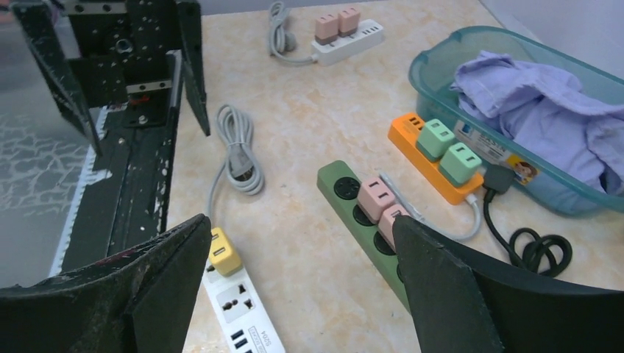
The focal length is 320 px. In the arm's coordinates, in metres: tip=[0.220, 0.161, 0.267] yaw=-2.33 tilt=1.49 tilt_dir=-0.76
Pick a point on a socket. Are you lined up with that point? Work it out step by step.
Socket: pixel (336, 172)
Where the gripper would land if lowered vertically: (301, 330)
Gap right in the image ≈ 0.045 m
Gap up in the image ≈ 0.198 m
Image right, in the arm's axes = (cos(yaw), sin(yaw)) = (cos(-2.33), sin(-2.33)) = (-0.688, -0.725)
Image up, in the arm's axes = (-sin(yaw), cos(yaw)) = (0.725, -0.688)
Move = gap right · image right + gap up · image up = 0.045 · (-0.688, -0.725) + 0.198 · (0.725, -0.688) = (0.113, -0.169) m
Goal = tip + move = (0.220, 0.161) + (0.113, -0.169) = (0.333, -0.008) m
Length of the move = √(0.113² + (-0.169)²) = 0.203 m
Lined up (within 0.02 m)? 0.203 ≥ 0.02, so no
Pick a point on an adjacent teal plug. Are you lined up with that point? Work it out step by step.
Adjacent teal plug: pixel (460, 162)
Where the gripper would land if lowered vertically: (301, 330)
Gap right in the image ≈ 0.197 m
Gap up in the image ≈ 0.182 m
Image right, in the arm's axes = (cos(yaw), sin(yaw)) = (cos(-2.33), sin(-2.33)) = (-0.688, -0.725)
Image up, in the arm's axes = (-sin(yaw), cos(yaw)) = (0.725, -0.688)
Move = gap right · image right + gap up · image up = 0.197 · (-0.688, -0.725) + 0.182 · (0.725, -0.688) = (-0.004, -0.268) m
Goal = tip + move = (0.220, 0.161) + (-0.004, -0.268) = (0.216, -0.107) m
Length of the move = √((-0.004)² + (-0.268)²) = 0.268 m
Lined up (within 0.02 m)? 0.268 ≥ 0.02, so no
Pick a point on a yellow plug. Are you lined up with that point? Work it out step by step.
Yellow plug: pixel (224, 257)
Where the gripper would land if lowered vertically: (301, 330)
Gap right in the image ≈ -0.081 m
Gap up in the image ≈ 0.054 m
Image right, in the arm's axes = (cos(yaw), sin(yaw)) = (cos(-2.33), sin(-2.33)) = (-0.688, -0.725)
Image up, in the arm's axes = (-sin(yaw), cos(yaw)) = (0.725, -0.688)
Move = gap right · image right + gap up · image up = -0.081 · (-0.688, -0.725) + 0.054 · (0.725, -0.688) = (0.095, 0.022) m
Goal = tip + move = (0.220, 0.161) + (0.095, 0.022) = (0.315, 0.183) m
Length of the move = √(0.095² + 0.022²) = 0.098 m
Lined up (within 0.02 m)? 0.098 ≥ 0.02, so no
